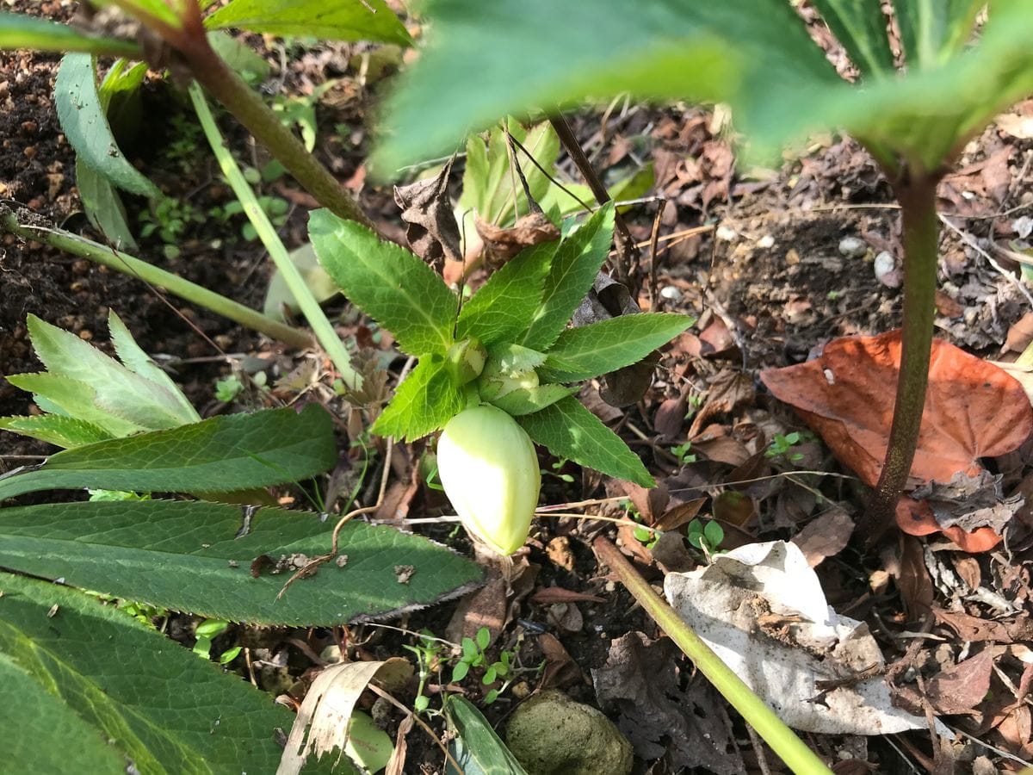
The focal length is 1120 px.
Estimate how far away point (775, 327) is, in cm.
30.8
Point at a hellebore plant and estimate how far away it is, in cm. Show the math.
Pixel: (497, 363)
Endpoints: (327, 212), (644, 485)
Span in the image = sqrt((644 - 327)^2 + (485 - 212)^2) = 418 px
Physical span ≈ 8.6 cm
Distance from the camera = focal length * physical span / span in the image = 1120 * 8.6 / 418 = 23.0 cm
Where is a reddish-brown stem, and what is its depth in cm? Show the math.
Pixel: (911, 348)
Endpoints: (874, 541), (930, 175)
Span in the image = sqrt((930 - 874)^2 + (541 - 175)^2) = 370 px
Physical span ≈ 6.7 cm
Distance from the camera = focal length * physical span / span in the image = 1120 * 6.7 / 370 = 20.3 cm
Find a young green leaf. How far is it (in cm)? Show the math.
Pixel: (609, 344)
Endpoints: (541, 368), (690, 317)
Span in the image = sqrt((690 - 541)^2 + (368 - 317)^2) = 157 px
Physical span ≈ 3.3 cm
Distance from the camera = focal length * physical span / span in the image = 1120 * 3.3 / 157 = 23.5 cm
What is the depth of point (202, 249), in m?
0.346
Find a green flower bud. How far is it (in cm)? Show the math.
Pixel: (490, 475)
Endpoints: (471, 408), (511, 553)
Span in the image = sqrt((511 - 471)^2 + (553 - 408)^2) = 150 px
Physical span ≈ 3.1 cm
Distance from the camera = focal length * physical span / span in the image = 1120 * 3.1 / 150 = 23.1 cm
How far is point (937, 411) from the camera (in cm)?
27.0
